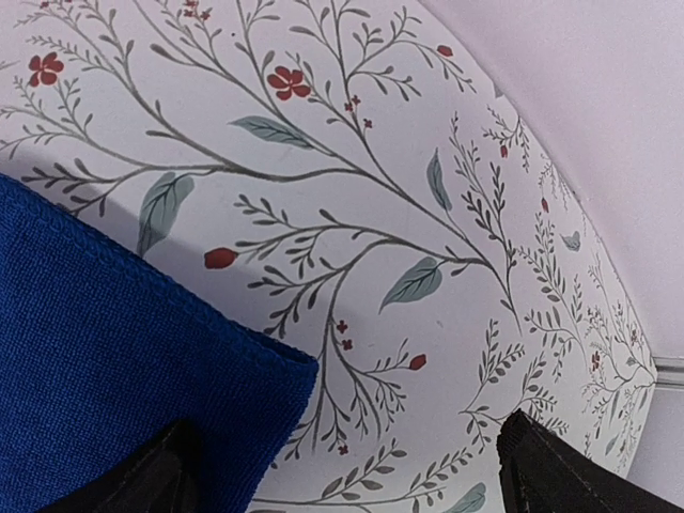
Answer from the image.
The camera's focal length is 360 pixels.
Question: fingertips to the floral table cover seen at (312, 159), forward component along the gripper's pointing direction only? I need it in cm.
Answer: 6.5 centimetres

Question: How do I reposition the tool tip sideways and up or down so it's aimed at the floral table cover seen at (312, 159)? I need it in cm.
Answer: Left: 1.2 centimetres / up: 6.4 centimetres

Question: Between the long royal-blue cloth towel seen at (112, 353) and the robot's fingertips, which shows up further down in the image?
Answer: The robot's fingertips

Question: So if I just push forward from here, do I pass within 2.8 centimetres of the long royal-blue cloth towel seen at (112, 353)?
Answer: No

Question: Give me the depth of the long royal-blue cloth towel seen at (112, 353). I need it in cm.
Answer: 8.2 centimetres

